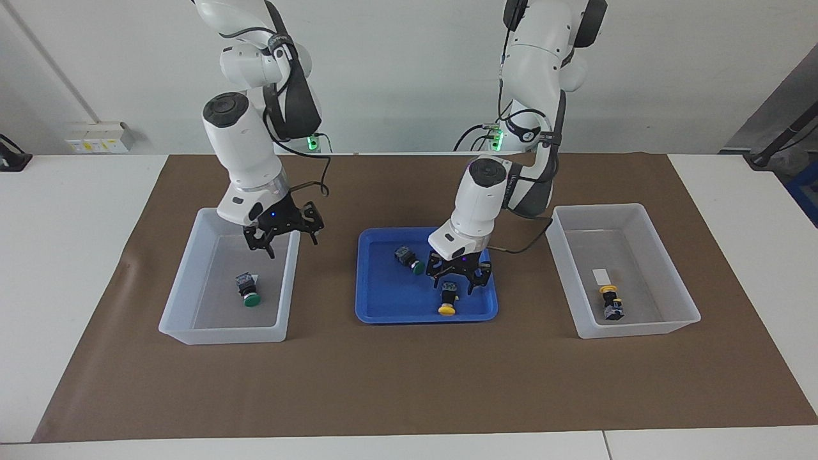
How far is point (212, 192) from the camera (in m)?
1.14
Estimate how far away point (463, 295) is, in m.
0.95
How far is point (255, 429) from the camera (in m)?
0.78
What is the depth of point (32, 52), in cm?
155.2
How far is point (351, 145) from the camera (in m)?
2.04
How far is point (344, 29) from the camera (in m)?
1.55
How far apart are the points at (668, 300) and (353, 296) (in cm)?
74.9
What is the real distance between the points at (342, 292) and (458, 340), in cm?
30.0
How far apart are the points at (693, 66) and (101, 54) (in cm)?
250.5
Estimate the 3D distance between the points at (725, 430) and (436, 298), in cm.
64.6
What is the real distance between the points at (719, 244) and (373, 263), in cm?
94.6
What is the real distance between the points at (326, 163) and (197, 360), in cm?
64.5
